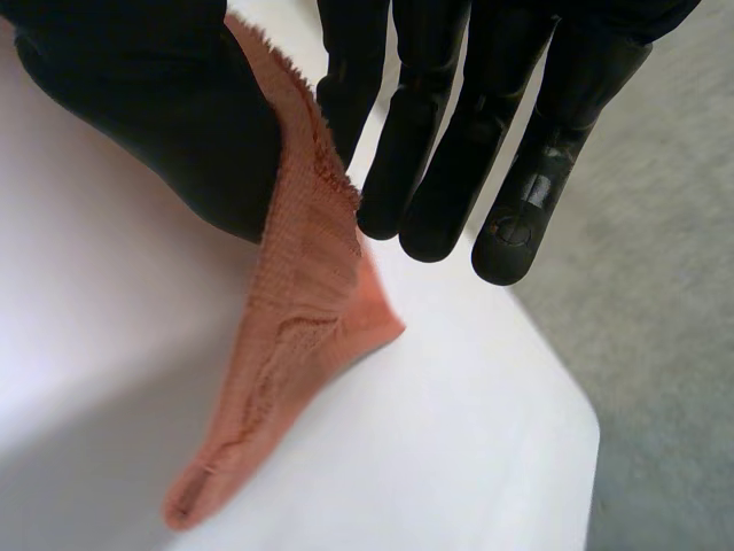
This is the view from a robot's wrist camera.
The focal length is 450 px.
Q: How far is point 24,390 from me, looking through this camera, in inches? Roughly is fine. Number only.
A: 10
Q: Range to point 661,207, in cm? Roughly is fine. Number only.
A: 60
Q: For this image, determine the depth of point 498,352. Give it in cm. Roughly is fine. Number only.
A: 61
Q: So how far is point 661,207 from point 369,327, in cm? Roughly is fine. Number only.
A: 44
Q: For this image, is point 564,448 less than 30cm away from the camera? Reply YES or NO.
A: NO
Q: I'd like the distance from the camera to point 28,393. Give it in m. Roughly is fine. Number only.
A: 0.25
